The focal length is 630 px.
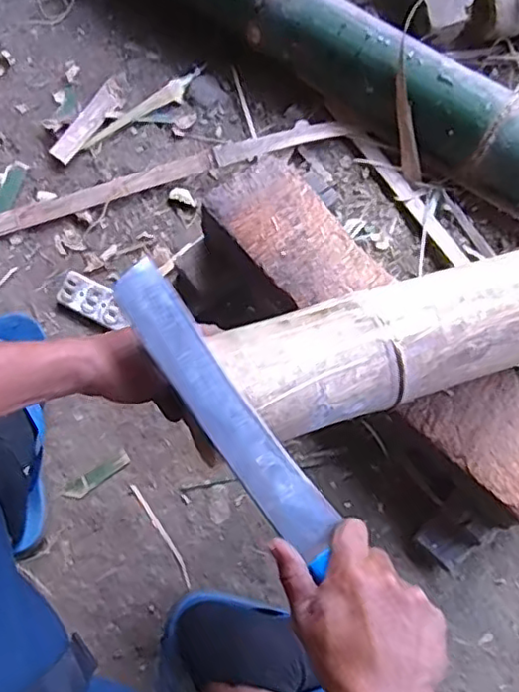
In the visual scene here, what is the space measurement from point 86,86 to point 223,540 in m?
0.62

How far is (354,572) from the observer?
0.41 meters

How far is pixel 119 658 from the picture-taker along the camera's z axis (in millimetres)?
647

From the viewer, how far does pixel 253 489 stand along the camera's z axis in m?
0.44

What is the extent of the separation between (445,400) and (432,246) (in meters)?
0.24

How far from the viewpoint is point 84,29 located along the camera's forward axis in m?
0.89

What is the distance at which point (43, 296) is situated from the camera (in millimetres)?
766

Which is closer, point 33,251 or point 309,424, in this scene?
point 309,424

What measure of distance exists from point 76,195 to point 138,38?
0.26m

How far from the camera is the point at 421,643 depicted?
40.4 cm

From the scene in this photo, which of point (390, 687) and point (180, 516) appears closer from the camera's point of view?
point (390, 687)

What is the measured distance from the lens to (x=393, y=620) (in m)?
0.40

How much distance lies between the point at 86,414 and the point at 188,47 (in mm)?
513

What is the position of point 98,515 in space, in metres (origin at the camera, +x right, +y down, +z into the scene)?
(-0.181, 0.190, 0.693)

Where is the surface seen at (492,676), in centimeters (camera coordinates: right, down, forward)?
(23.3, 33.3, 64.7)

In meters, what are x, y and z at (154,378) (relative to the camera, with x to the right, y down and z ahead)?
(-0.085, 0.026, 0.500)

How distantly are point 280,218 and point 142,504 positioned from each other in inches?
13.66

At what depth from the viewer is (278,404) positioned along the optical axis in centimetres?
47.6

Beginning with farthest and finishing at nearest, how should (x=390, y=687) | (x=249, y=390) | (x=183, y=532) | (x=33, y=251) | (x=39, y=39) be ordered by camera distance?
(x=39, y=39) → (x=33, y=251) → (x=183, y=532) → (x=249, y=390) → (x=390, y=687)

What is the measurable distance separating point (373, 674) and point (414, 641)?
3.3 cm

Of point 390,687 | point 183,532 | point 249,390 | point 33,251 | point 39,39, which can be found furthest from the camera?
point 39,39

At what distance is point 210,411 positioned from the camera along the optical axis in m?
0.45

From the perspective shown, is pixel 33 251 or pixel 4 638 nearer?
pixel 4 638
